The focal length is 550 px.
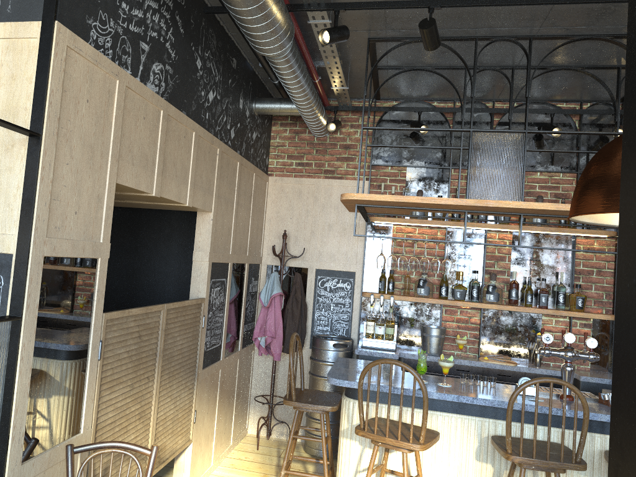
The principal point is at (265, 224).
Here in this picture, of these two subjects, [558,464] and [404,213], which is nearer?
[558,464]

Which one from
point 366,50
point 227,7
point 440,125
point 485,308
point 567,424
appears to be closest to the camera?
point 227,7

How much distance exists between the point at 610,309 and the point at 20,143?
15.8 ft

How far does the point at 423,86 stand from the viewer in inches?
190

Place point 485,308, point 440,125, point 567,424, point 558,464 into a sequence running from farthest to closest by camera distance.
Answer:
1. point 440,125
2. point 485,308
3. point 567,424
4. point 558,464

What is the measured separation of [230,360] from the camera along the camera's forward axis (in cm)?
458

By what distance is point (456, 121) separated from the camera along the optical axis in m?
5.11

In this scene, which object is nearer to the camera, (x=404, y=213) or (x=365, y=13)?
(x=365, y=13)

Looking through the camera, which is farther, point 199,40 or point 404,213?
point 404,213

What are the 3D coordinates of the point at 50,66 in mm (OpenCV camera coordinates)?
(-801, -585, 2031)

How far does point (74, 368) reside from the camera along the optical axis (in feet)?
7.63

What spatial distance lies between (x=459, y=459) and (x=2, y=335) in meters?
2.80

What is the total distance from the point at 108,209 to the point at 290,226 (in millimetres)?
3057

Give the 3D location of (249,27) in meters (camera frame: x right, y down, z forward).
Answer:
(-0.09, -1.03, 2.84)

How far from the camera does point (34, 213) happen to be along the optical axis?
1996 millimetres

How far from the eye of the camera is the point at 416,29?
369cm

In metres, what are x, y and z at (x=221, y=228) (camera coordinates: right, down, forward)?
(-0.34, 0.03, 4.13)

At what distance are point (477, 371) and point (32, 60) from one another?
419cm

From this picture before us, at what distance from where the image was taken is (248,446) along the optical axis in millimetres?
4941

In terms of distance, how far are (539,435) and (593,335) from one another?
186 cm

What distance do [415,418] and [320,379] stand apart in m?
1.45

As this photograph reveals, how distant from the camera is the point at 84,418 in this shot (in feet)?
7.90

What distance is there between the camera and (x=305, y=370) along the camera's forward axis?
17.2 ft
